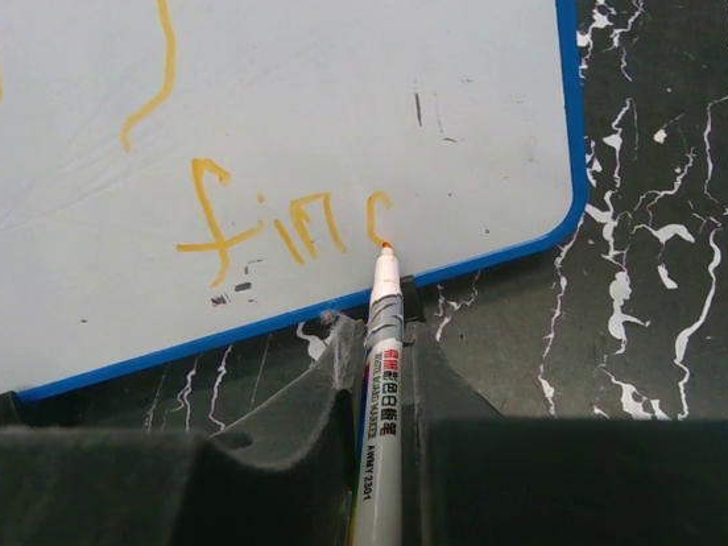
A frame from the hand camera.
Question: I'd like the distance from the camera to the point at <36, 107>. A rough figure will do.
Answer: 0.18 m

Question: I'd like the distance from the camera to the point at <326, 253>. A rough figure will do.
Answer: 0.21 m

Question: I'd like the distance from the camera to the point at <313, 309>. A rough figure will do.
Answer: 0.22 m

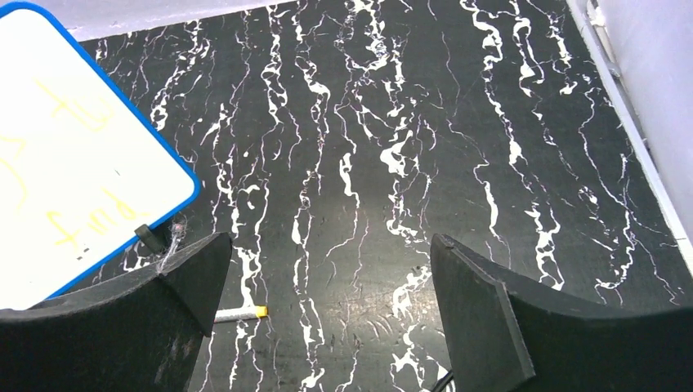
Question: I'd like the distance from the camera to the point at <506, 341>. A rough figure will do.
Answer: 0.08 m

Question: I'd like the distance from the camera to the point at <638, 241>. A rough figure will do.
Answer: 0.31 m

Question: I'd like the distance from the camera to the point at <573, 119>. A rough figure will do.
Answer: 0.37 m

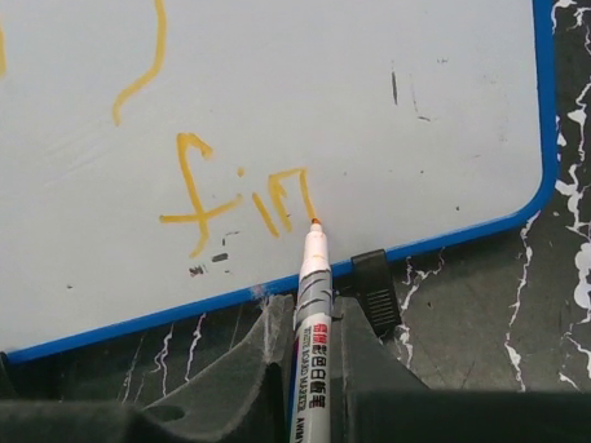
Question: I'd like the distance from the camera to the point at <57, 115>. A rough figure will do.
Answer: 0.19 m

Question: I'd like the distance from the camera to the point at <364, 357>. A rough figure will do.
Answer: 0.10 m

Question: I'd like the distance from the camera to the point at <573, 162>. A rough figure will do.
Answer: 0.24 m

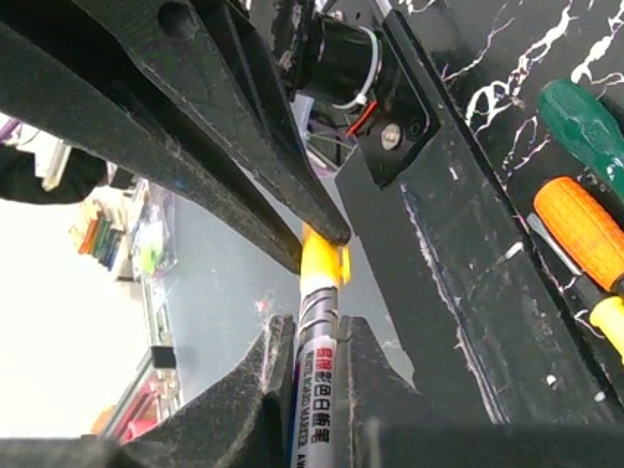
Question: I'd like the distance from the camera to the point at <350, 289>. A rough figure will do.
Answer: 0.49 m

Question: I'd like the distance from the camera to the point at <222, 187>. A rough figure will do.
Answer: 0.18 m

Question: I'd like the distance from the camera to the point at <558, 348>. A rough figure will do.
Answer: 0.33 m

